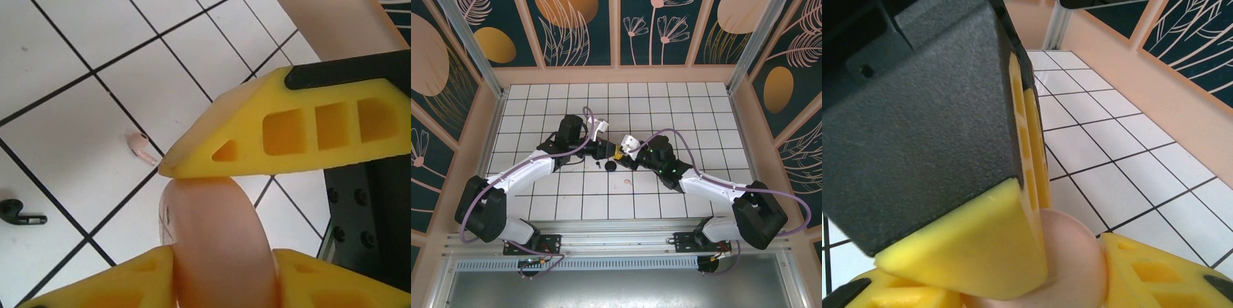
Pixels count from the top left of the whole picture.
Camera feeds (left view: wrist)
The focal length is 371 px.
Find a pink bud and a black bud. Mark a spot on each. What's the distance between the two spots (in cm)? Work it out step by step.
Pink bud: at (140, 145), depth ≈ 31.6 cm
Black bud: at (13, 210), depth ≈ 23.0 cm
Gap in the image plane ≈ 7.2 cm
Depth gap = 31.6 − 23.0 = 8.6 cm
Total distance = √(gap in the image plane² + depth gap²) = √(7.2² + 8.6²) = 11.2 cm
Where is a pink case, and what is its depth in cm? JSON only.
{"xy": [214, 225], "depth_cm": 7.8}
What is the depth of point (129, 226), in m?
0.286
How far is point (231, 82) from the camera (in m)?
0.443
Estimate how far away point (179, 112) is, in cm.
36.9
